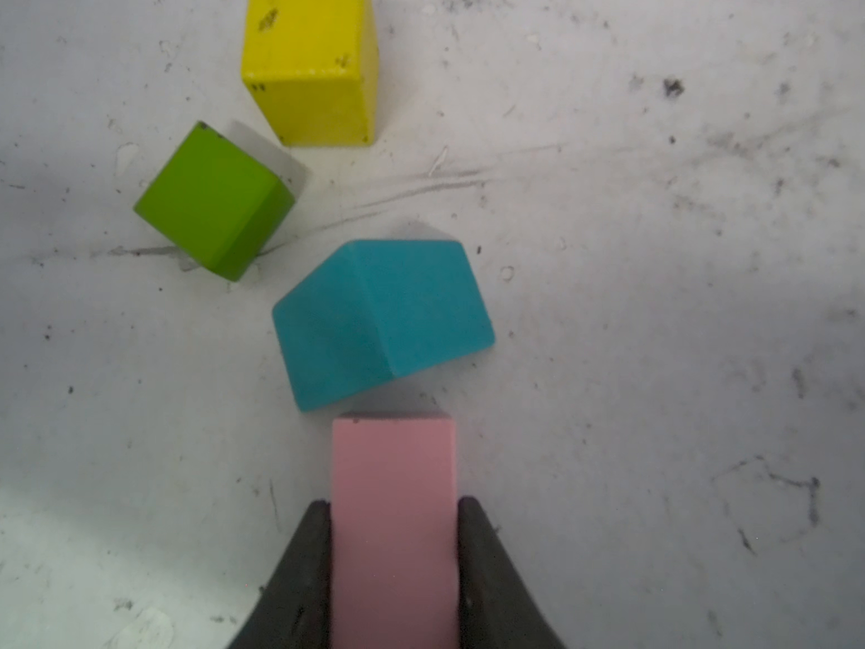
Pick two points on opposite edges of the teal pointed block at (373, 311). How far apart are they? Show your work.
Actual size: about 5.7 cm
Edges: (280, 345), (473, 275)
Apparent size = sqrt((473 - 280)^2 + (345 - 275)^2) = 205 px
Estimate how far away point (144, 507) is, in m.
0.105
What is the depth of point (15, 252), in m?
0.119
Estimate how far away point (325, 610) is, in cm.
8.2
